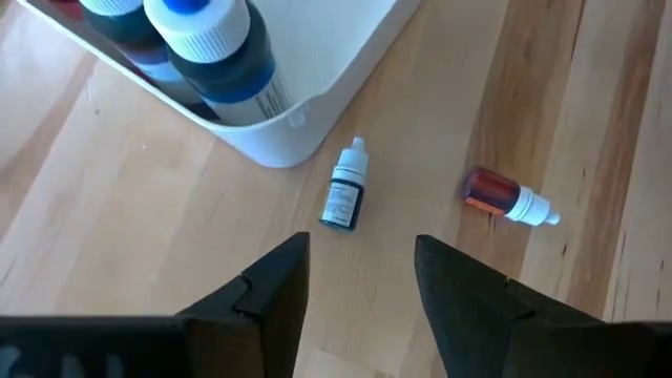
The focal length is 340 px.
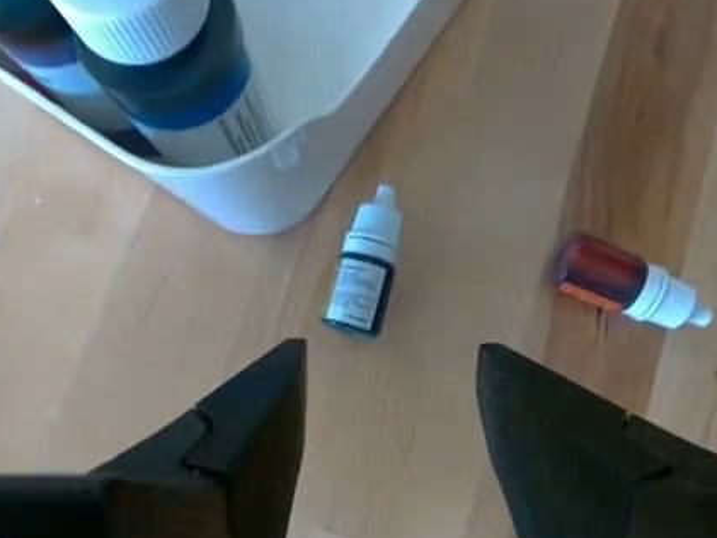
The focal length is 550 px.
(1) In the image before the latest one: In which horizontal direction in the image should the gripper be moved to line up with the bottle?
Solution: Right
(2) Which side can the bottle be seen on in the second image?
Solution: Right
